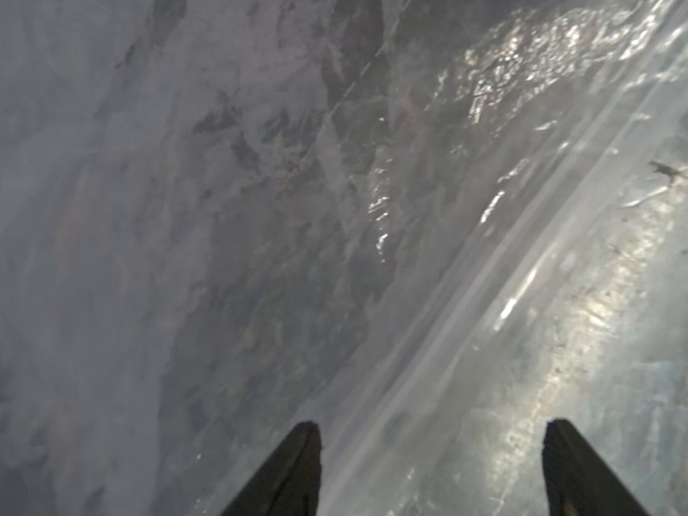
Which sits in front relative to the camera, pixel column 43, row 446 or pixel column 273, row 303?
pixel column 273, row 303

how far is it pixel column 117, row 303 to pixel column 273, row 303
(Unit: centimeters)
~6.7 centimeters

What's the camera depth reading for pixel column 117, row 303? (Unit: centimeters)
~18.0 centimeters

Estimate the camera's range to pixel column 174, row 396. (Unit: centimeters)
~17.9 centimeters

